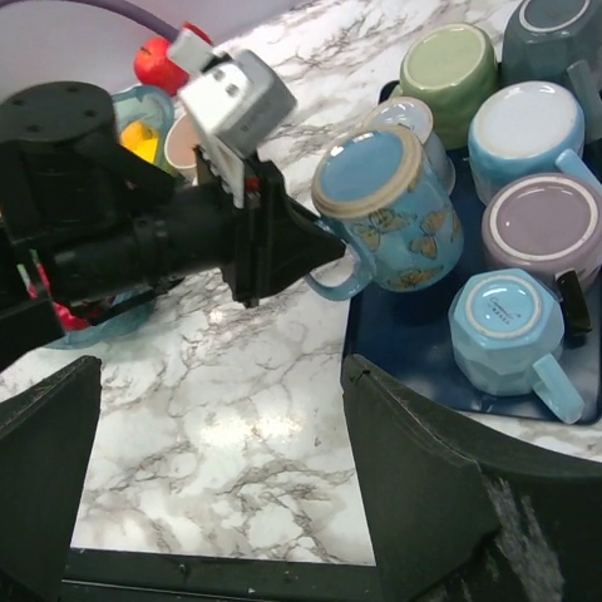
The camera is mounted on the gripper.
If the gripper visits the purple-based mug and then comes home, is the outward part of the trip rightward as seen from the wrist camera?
yes
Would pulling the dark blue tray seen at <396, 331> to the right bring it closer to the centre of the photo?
no
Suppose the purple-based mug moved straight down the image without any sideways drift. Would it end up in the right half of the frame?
yes
